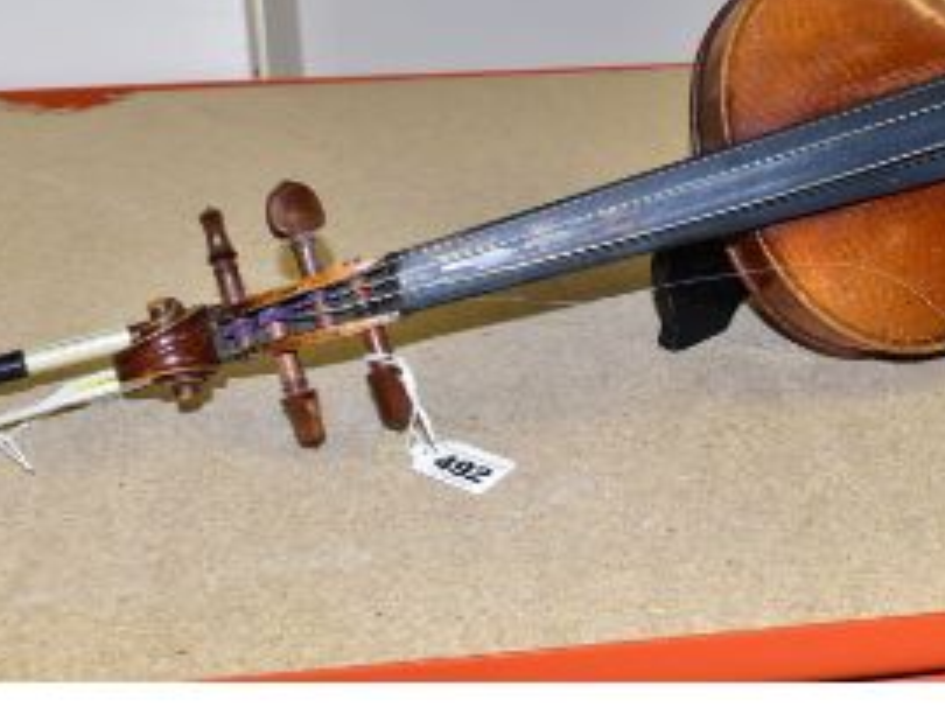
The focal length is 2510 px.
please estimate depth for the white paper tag 96.2 cm
